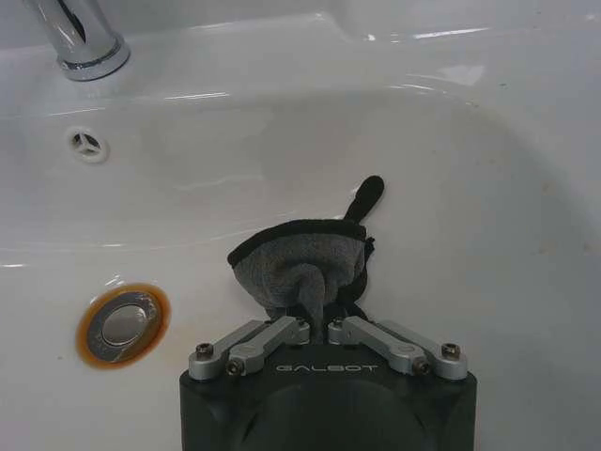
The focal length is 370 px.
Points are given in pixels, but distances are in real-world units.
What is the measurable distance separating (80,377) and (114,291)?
0.07 m

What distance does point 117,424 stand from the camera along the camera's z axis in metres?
0.24

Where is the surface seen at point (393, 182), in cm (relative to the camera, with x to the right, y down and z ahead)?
(6.3, -2.8, 23.0)

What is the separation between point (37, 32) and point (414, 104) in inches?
11.46

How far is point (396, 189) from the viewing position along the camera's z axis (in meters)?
0.23

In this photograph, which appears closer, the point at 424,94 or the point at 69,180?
the point at 424,94

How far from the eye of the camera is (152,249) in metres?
0.30

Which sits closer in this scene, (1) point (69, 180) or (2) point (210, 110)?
(2) point (210, 110)

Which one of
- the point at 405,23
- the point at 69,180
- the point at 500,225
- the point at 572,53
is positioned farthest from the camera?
the point at 69,180

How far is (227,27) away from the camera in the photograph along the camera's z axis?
276 mm

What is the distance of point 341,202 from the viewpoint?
262 mm

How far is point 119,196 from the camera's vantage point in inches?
10.98

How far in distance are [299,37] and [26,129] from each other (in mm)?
200

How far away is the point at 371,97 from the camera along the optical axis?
22.2cm

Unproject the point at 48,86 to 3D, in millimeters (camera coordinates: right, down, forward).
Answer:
(-177, -102, 262)

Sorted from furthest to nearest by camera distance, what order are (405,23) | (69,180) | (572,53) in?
1. (69,180)
2. (405,23)
3. (572,53)

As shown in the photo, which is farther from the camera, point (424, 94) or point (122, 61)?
point (122, 61)

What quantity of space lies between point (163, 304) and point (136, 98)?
15.4 centimetres

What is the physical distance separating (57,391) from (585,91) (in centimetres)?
37.3

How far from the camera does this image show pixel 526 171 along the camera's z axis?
170mm

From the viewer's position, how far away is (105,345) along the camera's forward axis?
27.3 centimetres

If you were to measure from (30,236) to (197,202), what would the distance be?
13.8cm

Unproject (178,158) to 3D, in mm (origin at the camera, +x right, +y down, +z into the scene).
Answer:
(-81, -49, 259)
